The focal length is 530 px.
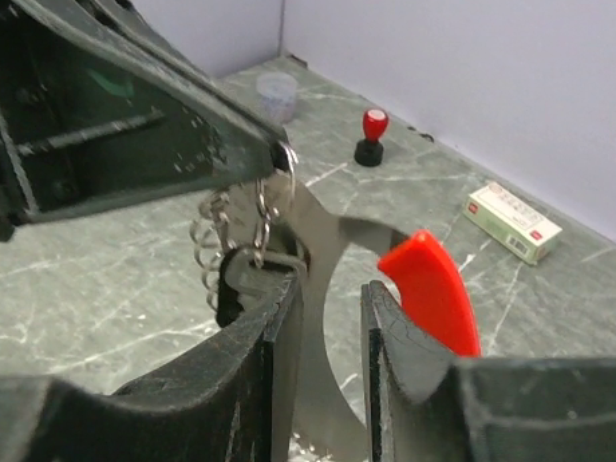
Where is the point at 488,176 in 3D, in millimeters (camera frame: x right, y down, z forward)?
(265, -81, 754)

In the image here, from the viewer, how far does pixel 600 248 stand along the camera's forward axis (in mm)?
662

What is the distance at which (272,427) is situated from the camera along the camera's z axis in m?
0.11

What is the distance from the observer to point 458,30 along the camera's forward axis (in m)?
0.71

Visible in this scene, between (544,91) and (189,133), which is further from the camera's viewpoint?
(544,91)

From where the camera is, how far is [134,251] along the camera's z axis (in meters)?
0.60

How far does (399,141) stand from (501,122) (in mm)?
151

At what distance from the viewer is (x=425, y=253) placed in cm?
14.9

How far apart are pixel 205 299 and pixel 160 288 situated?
0.05 meters

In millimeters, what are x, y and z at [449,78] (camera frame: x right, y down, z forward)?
(209, -226, 761)

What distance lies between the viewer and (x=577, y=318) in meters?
0.58

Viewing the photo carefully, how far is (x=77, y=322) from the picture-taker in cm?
53.0

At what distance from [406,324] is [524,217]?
0.59 meters

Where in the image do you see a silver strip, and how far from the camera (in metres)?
(328, 241), 0.165 metres

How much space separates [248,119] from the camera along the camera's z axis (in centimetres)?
15.4

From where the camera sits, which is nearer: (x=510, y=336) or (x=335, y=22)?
(x=510, y=336)

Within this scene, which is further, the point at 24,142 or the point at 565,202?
the point at 565,202

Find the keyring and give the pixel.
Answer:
(268,192)

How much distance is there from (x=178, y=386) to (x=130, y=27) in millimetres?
133
